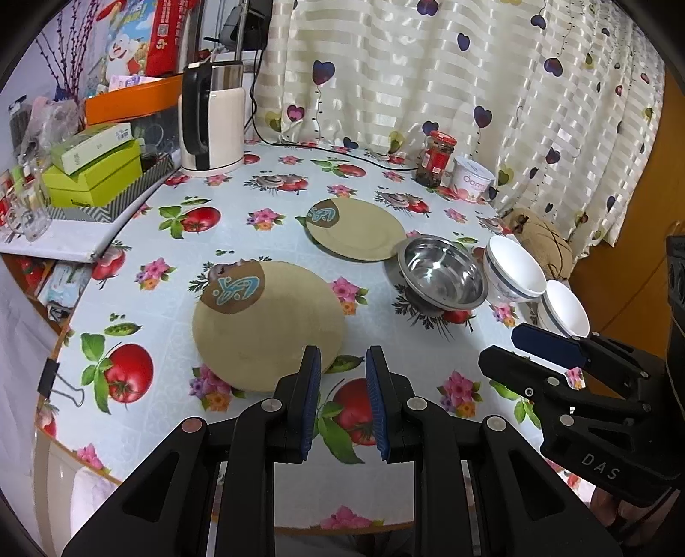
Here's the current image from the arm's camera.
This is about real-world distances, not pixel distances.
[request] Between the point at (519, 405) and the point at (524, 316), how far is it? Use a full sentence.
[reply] The distance separating the point at (524, 316) and the point at (519, 405) is roughly 15.8 centimeters.
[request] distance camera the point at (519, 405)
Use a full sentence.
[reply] Measured from the camera, the point at (519, 405) is 24.1 centimeters away.
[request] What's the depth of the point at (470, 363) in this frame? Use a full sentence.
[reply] The point at (470, 363) appears at a camera distance of 27.2 centimeters.
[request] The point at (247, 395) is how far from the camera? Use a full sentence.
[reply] The depth of the point at (247, 395) is 21.2 centimeters.
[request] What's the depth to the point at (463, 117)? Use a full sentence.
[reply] The point at (463, 117) appears at a camera distance of 55.1 centimeters.
